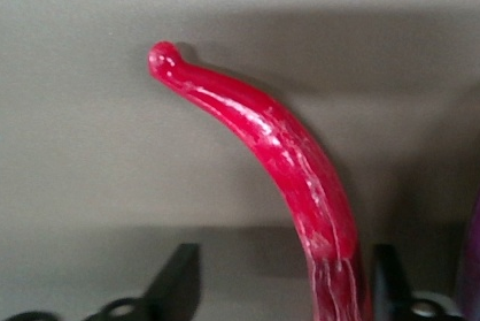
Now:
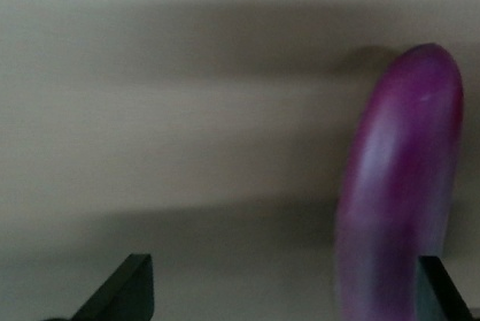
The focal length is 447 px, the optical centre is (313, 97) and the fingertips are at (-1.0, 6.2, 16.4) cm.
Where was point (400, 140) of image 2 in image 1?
out of view
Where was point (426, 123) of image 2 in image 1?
out of view
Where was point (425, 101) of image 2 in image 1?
out of view
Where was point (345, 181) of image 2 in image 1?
[475, 226]
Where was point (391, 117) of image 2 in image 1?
out of view
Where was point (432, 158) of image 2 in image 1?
out of view
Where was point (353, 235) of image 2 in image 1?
out of view
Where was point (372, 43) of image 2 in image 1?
out of view
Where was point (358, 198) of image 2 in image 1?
out of view
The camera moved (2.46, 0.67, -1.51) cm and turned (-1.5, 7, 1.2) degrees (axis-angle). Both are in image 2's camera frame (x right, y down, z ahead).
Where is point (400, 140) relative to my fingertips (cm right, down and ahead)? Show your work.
Match in image 1: out of view, so can't triangulate
Depth ≈ 15.6 cm
Right of the camera = (x − centre x) × depth ÷ focal length = (400 − 313) × 15.6 ÷ 447 = 3.0 cm
Down from the camera = (y − centre y) × depth ÷ focal length = (140 − 97) × 15.6 ÷ 447 = 1.5 cm
From the fingertips = (right, down, depth) − fingertips = (3.0, 1.5, 15.6) − (-1.0, 6.2, 16.4) = (4.0, -4.7, -0.8) cm
Would the fingertips close on that exact spot? no
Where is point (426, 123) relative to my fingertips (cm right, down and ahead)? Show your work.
Match in image 1: out of view, so can't triangulate
Depth ≈ 15.6 cm
Right of the camera = (x − centre x) × depth ÷ focal length = (426 − 313) × 15.6 ÷ 447 = 3.9 cm
Down from the camera = (y − centre y) × depth ÷ focal length = (123 − 97) × 15.6 ÷ 447 = 0.9 cm
From the fingertips = (right, down, depth) − fingertips = (3.9, 0.9, 15.6) − (-1.0, 6.2, 16.4) = (4.9, -5.3, -0.8) cm
Would the fingertips close on that exact spot? no
